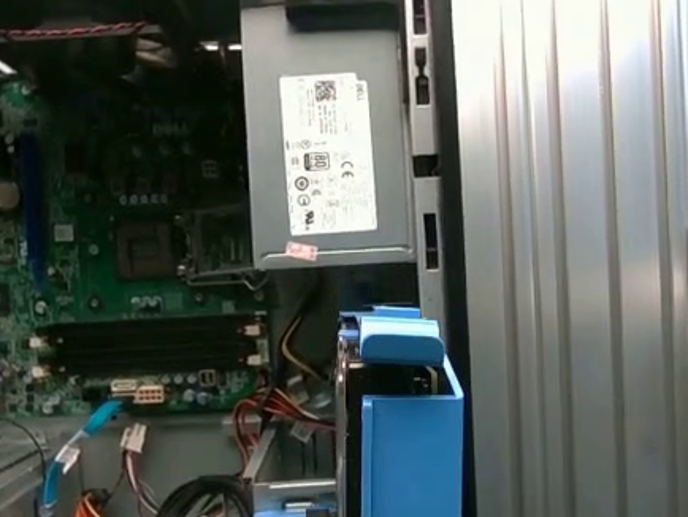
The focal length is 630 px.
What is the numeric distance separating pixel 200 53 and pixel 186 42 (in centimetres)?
3.6

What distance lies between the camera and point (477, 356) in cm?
46.8

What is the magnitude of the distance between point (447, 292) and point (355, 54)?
125mm

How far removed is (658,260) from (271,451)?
320 mm

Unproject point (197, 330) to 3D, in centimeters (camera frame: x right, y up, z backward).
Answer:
(-10.4, -5.1, -44.2)

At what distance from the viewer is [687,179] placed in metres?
0.476

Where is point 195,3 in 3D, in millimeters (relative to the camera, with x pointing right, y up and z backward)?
(-78, 133, -336)

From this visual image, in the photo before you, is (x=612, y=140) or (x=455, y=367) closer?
(x=455, y=367)

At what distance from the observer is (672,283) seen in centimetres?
47.2

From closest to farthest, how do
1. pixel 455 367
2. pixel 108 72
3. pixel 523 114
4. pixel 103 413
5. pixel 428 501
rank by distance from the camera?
pixel 428 501 < pixel 455 367 < pixel 108 72 < pixel 103 413 < pixel 523 114

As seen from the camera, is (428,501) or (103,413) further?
(103,413)

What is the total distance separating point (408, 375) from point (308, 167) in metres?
0.199

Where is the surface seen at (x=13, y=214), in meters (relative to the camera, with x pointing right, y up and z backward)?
(-0.236, 0.031, -0.448)

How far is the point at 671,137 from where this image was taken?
478 millimetres

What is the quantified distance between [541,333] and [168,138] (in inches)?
12.14

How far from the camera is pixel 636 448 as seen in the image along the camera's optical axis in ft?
1.531

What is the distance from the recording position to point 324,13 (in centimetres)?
31.4

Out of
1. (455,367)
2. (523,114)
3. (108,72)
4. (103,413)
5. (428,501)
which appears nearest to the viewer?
(428,501)

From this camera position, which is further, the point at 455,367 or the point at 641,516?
the point at 641,516

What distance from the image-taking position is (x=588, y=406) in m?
0.468

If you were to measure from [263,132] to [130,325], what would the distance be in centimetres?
20.3

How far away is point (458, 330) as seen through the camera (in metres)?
0.296

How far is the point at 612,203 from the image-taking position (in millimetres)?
475
